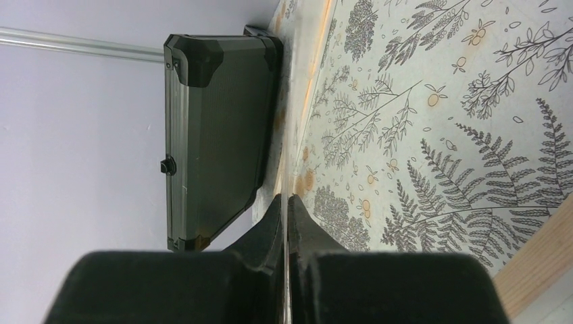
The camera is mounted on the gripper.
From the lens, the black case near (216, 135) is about 16.2 inches away.
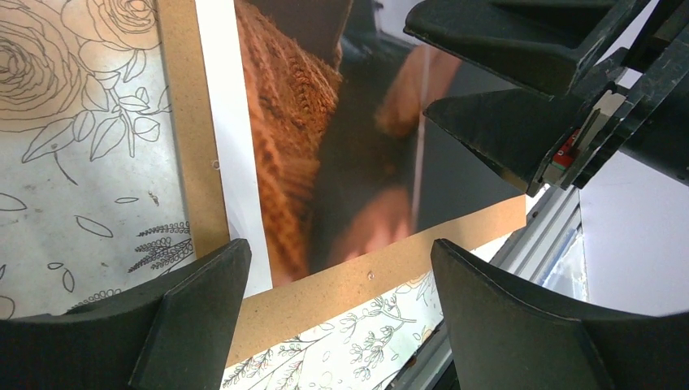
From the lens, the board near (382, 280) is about 8.4 inches away.
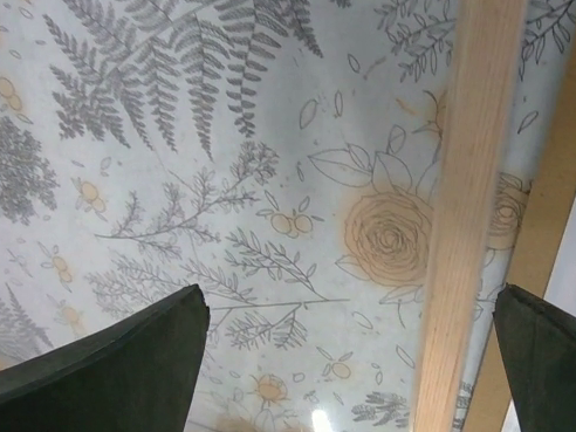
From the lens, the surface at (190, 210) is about 9.3 inches away.
